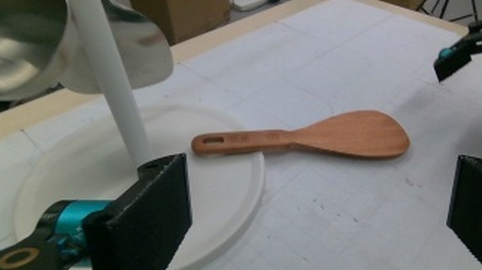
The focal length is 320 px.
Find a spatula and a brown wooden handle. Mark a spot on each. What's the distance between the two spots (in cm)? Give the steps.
Spatula: pixel (361, 133), depth ≈ 34.3 cm
Brown wooden handle: pixel (260, 140), depth ≈ 31.3 cm
Offset in the image plane ≈ 10.5 cm
Depth offset = 34.3 - 31.3 = 3.0 cm
Straight-line distance = sqrt(offset in the image plane^2 + depth offset^2) = sqrt(10.5^2 + 3.0^2) = 10.9 cm
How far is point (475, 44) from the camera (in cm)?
32.6
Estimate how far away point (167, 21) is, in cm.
169.4
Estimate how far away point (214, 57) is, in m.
0.464
